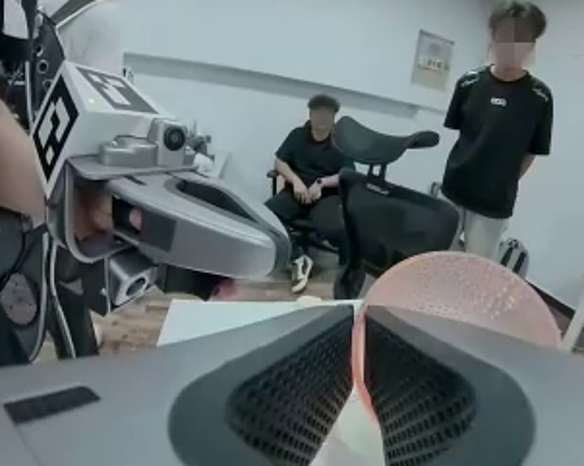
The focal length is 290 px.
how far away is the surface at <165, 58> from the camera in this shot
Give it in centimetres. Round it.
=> From where the picture was taken, the surface at <165, 58> is about 220 centimetres away.
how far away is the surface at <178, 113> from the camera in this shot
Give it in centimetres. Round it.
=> From where the picture was taken, the surface at <178, 113> is about 242 centimetres away.
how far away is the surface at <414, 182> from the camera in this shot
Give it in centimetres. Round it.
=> From where the picture was taken, the surface at <414, 182> is about 300 centimetres away.
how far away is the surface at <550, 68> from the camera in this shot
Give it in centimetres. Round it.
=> From where the picture was taken, the surface at <550, 68> is about 168 centimetres away.
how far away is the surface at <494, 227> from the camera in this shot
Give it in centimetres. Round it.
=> From where the picture was taken, the surface at <494, 227> is about 121 centimetres away.
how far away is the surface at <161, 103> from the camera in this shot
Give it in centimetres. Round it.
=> From where the picture was taken, the surface at <161, 103> is about 237 centimetres away.
